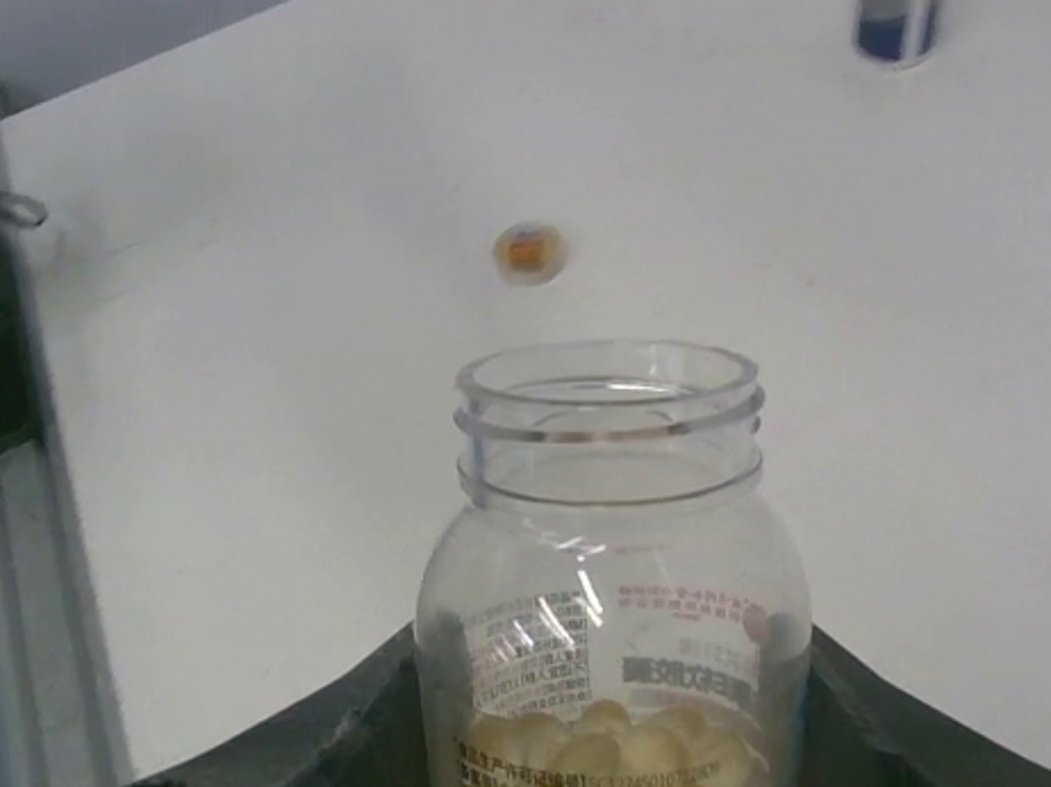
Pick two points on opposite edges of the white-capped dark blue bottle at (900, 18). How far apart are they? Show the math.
Physical size ≈ 4.9 cm
Edges: (856, 18), (938, 18)
Size in pixels = 938 - 856 = 82 px
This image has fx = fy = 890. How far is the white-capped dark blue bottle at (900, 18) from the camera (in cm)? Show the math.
Depth = focal length · physical size / size in pixels = 890 · 4.9 / 82 = 53.2 cm
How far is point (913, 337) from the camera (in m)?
0.460
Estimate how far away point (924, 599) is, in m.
0.389
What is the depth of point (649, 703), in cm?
10.1
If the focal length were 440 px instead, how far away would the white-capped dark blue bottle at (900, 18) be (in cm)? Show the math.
Depth = focal length · physical size / size in pixels = 440 · 4.9 / 82 = 26.3 cm
